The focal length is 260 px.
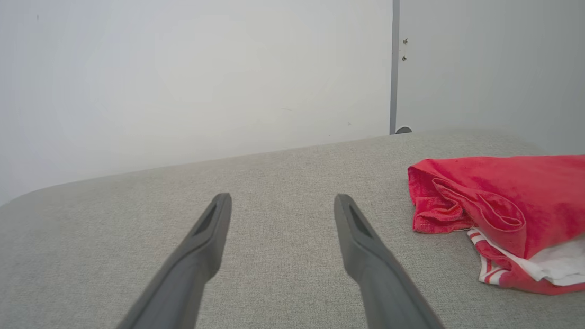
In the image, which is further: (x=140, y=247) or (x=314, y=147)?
(x=314, y=147)

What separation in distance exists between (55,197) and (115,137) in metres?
0.242

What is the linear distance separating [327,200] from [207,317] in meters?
0.184

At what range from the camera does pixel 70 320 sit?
0.819 feet

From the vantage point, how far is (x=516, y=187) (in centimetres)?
24.5

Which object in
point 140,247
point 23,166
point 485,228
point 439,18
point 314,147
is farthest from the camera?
point 23,166

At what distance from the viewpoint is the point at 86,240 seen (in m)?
0.345

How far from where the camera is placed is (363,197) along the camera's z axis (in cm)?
33.4

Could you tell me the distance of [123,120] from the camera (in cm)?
67.1

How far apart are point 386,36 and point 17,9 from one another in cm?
84.0

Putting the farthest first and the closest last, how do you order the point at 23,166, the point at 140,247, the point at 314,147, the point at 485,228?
1. the point at 23,166
2. the point at 314,147
3. the point at 140,247
4. the point at 485,228

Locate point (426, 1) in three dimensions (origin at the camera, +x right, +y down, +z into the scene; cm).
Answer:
(30.2, -36.7, 57.3)

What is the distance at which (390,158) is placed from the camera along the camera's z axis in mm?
402

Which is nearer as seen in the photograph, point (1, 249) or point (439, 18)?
point (1, 249)

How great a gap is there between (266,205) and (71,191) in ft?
1.495

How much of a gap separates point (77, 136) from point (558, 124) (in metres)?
1.341

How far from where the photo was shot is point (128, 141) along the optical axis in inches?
27.65

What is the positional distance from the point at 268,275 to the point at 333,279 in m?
0.063

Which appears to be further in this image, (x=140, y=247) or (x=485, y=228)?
(x=140, y=247)

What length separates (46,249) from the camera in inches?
13.57

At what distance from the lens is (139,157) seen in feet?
2.392

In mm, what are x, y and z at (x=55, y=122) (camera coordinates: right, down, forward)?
(-660, -115, 673)

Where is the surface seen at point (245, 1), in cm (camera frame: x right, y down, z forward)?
(-9.8, -34.7, 53.3)
